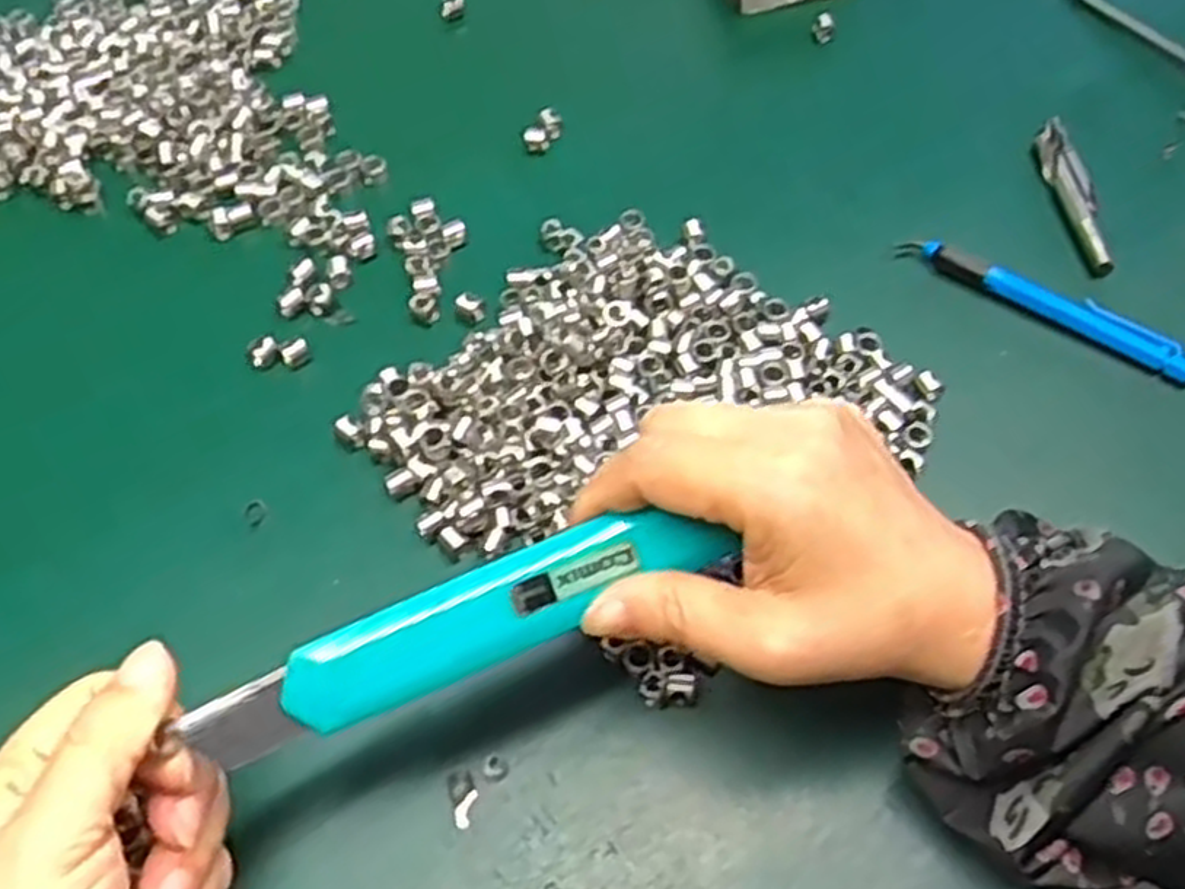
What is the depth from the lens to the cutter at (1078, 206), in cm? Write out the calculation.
Edge pixels: (1041, 127), (1113, 270)
Actual span across the line of sight: about 7.0 cm
Apparent span = sqrt((1113 - 1041)^2 + (270 - 127)^2) = 160 px
Focal length: about 1050 px
Distance from the camera = focal length * actual span / apparent span = 1050 * 7.0 / 160 = 45.9 cm
